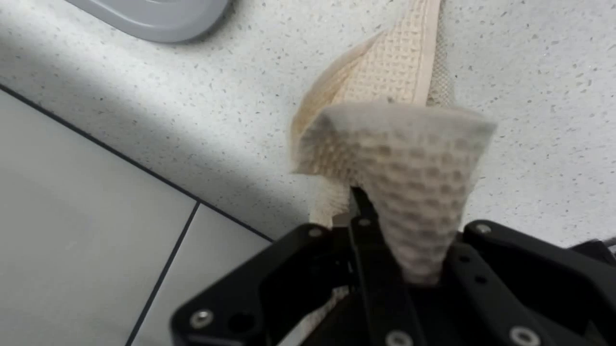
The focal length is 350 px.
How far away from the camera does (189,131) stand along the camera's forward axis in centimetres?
29.8

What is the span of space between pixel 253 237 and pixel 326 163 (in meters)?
0.233

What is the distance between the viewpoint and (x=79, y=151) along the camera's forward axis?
30.6cm

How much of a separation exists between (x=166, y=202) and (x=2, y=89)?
15.9 centimetres

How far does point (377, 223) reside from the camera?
121 mm

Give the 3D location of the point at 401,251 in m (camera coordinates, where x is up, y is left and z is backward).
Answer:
(-0.025, -0.028, -0.108)

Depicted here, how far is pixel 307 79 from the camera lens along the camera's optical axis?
0.823 ft

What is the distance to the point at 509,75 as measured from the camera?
0.753ft

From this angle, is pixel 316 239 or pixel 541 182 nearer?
pixel 316 239

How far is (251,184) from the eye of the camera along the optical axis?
0.332 meters

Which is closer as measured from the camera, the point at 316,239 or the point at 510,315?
the point at 510,315

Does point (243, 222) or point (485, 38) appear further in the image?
point (243, 222)

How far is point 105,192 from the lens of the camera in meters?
0.302

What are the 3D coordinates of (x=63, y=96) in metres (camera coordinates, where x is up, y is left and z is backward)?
(0.060, 0.204, -0.289)

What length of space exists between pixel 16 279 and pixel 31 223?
40mm

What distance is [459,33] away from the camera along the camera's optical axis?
21.7 cm

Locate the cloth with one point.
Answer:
(414,163)

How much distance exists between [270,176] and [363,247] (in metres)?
0.225
